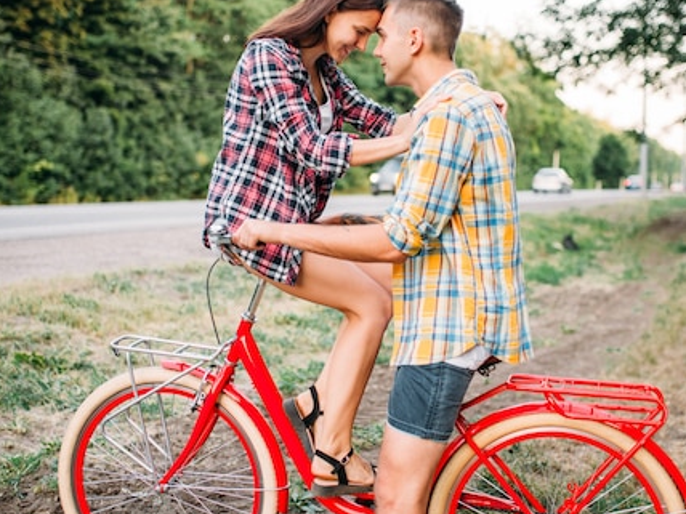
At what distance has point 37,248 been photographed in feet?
34.3

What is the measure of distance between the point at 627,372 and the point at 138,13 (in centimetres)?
2547

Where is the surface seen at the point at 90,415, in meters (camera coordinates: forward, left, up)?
(2.79, 0.92, -0.58)

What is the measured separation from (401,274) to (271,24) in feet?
3.13

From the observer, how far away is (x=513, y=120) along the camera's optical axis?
161ft

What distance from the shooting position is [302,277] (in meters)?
2.58

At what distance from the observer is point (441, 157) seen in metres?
2.11

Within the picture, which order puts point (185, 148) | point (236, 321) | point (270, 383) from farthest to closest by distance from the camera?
point (185, 148) > point (236, 321) > point (270, 383)

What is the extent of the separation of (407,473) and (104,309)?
503 centimetres

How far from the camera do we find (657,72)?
1789cm

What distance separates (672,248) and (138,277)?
1326 cm

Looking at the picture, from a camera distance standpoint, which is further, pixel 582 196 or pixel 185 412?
pixel 582 196

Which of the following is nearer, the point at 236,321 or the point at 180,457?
the point at 180,457

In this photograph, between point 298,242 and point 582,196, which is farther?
point 582,196

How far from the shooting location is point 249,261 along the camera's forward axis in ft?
8.24

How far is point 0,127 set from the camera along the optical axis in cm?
2158

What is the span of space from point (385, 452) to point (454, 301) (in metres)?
0.53

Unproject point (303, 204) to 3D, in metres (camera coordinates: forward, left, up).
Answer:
(2.58, 0.13, 0.18)

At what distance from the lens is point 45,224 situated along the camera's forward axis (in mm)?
14140

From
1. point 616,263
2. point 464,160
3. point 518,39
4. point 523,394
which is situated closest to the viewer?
point 464,160

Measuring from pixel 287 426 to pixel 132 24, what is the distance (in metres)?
27.7

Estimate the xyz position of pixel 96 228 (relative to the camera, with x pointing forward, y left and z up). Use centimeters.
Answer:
(1384, 449, 53)

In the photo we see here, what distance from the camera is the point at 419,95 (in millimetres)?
2439
